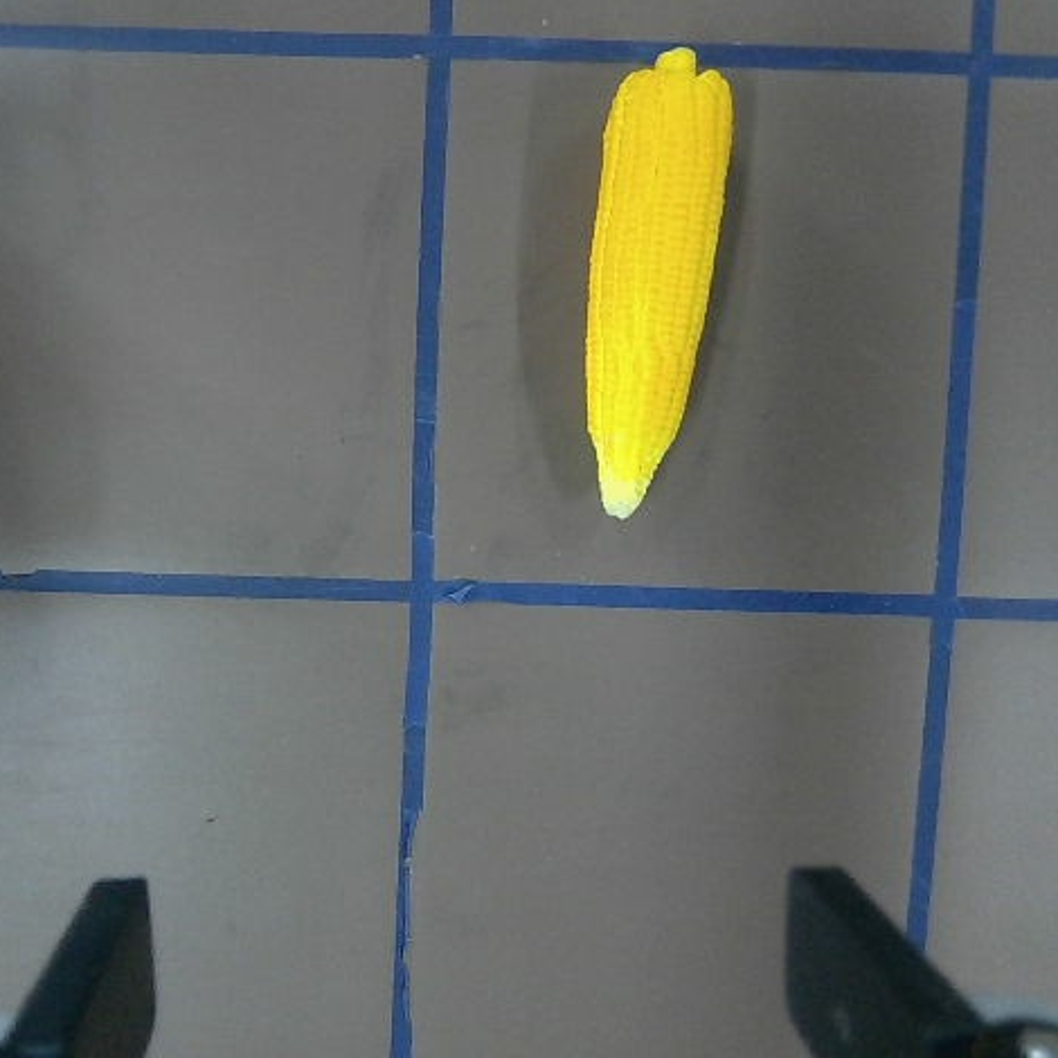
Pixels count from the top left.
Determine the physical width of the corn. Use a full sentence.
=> The corn is approximately 0.046 meters in width.
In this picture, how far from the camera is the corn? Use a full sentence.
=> Relative to the camera, the corn sits at a depth of 0.406 meters.
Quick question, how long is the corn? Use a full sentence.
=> Measured along its longest side, the corn is about 0.189 meters.
